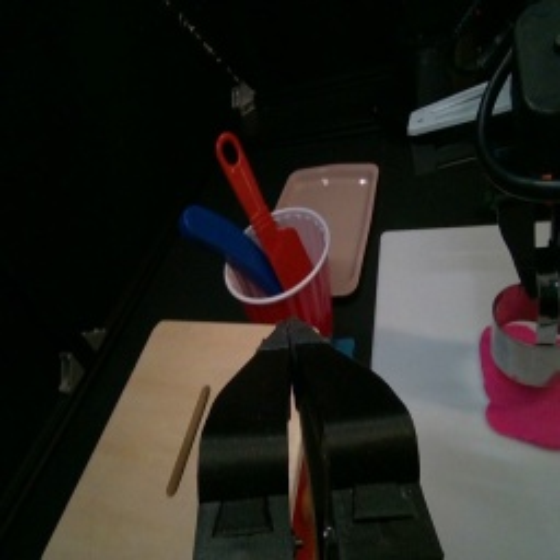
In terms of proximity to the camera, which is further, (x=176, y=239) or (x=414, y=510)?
(x=176, y=239)

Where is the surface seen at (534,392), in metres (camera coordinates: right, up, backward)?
(0.203, -0.067, -0.270)

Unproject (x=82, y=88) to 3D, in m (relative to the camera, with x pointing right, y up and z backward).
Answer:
(-0.259, 0.189, -0.442)

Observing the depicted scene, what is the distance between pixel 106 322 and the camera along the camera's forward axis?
0.47 meters

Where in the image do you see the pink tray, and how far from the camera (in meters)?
[337, 204], 0.509 meters

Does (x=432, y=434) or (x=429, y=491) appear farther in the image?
(x=432, y=434)

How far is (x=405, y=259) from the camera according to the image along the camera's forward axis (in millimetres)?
403

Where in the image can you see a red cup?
(302, 311)

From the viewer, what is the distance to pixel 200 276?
1.653 ft

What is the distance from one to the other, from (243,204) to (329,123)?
16.03 inches

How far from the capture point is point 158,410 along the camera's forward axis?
9.51 inches

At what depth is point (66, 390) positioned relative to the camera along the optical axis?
416 millimetres

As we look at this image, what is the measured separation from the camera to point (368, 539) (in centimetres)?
6.5

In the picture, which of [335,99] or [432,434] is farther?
[335,99]

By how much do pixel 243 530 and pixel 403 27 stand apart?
63.1cm

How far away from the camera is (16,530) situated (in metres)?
0.35

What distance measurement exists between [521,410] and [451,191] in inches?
9.83

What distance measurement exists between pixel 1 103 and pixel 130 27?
22.7cm

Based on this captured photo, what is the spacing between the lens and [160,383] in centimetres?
25.6
